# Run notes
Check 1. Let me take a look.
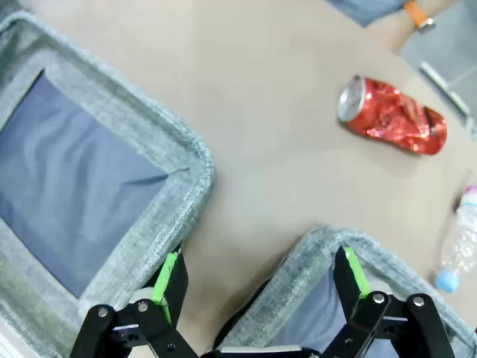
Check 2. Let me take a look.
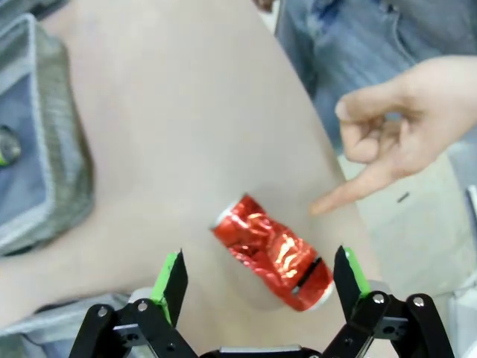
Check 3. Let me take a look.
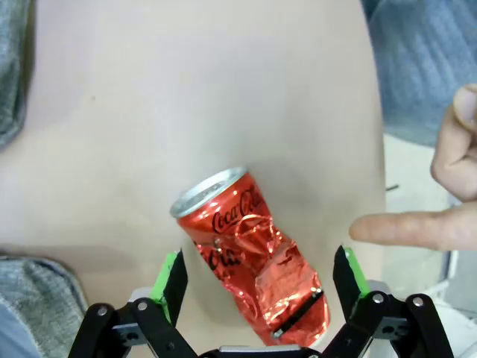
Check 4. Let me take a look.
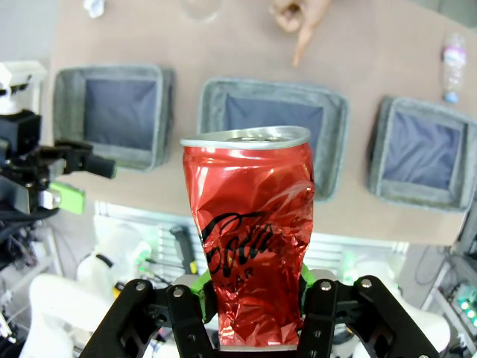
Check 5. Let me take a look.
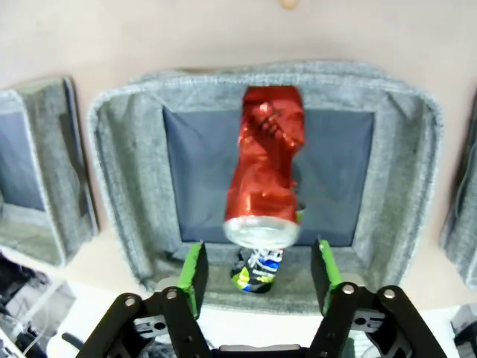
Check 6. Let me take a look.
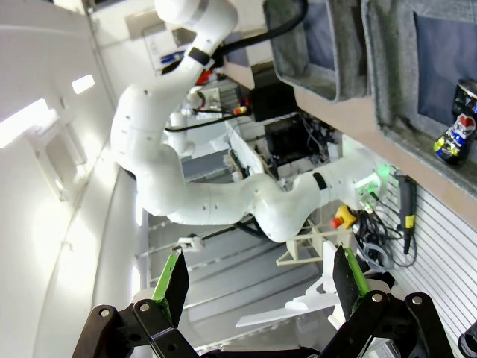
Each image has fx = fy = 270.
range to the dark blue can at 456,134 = 25.7 cm
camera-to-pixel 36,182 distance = 187.4 cm
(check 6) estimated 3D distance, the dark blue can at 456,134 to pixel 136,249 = 414.6 cm
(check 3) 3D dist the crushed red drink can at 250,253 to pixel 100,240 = 11.0 cm
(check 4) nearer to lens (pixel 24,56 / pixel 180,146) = Pixel 180,146
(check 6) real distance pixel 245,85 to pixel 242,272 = 292.6 cm
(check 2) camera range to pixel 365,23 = 24.8 cm
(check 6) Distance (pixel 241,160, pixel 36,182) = 188.5 cm
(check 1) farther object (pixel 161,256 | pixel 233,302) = Pixel 233,302
